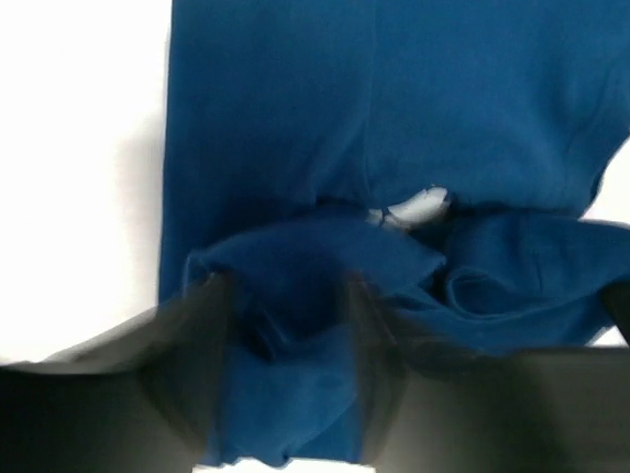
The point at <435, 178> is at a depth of 19.1 centimeters.
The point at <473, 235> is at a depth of 19.4 centimeters.
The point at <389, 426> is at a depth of 7.2 centimeters.
